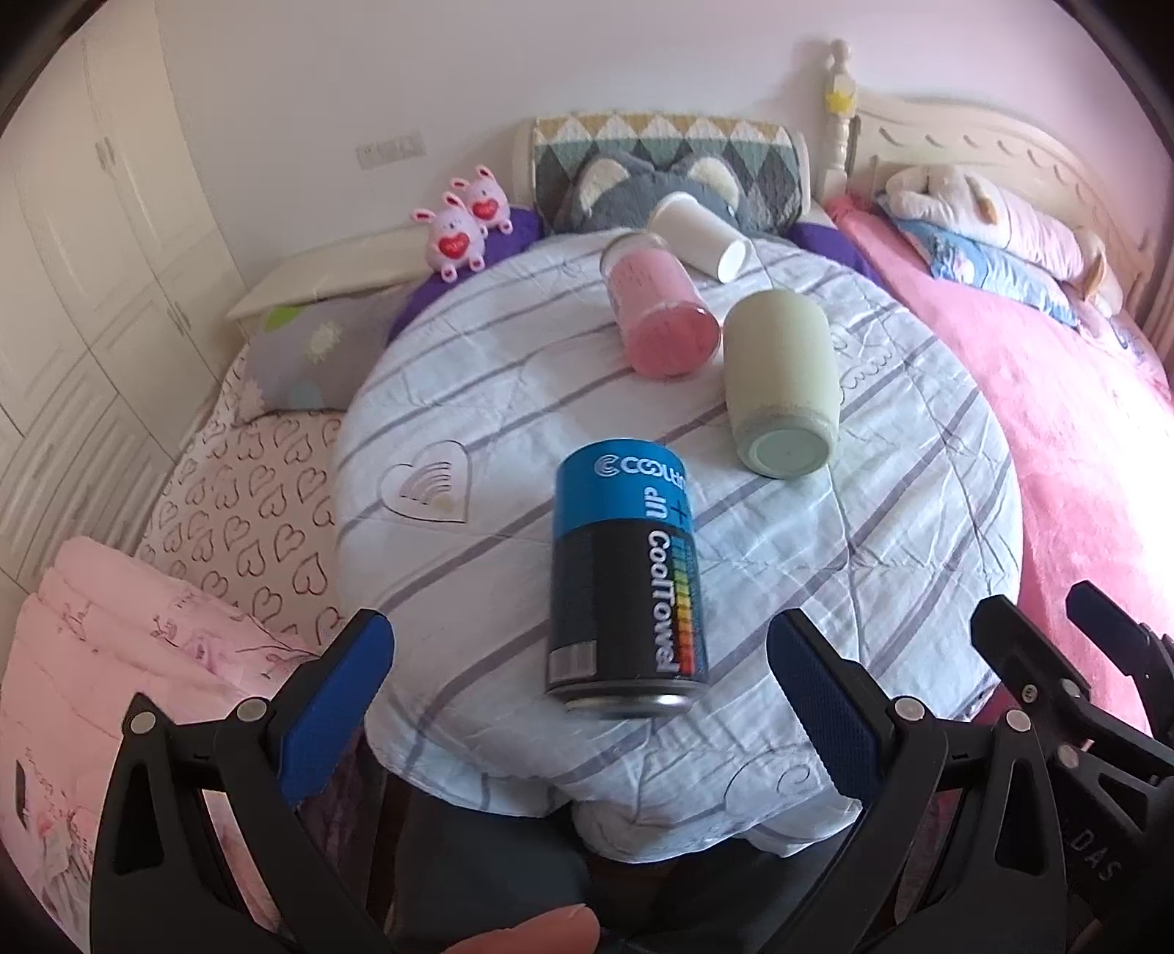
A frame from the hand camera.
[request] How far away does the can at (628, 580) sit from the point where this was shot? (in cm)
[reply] I'd say 16.0 centimeters.
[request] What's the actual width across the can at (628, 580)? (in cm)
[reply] That'd be about 5.9 centimeters.
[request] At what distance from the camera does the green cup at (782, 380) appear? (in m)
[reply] Around 0.222 meters.
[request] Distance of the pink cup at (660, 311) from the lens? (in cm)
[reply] I'd say 27.0 centimeters.
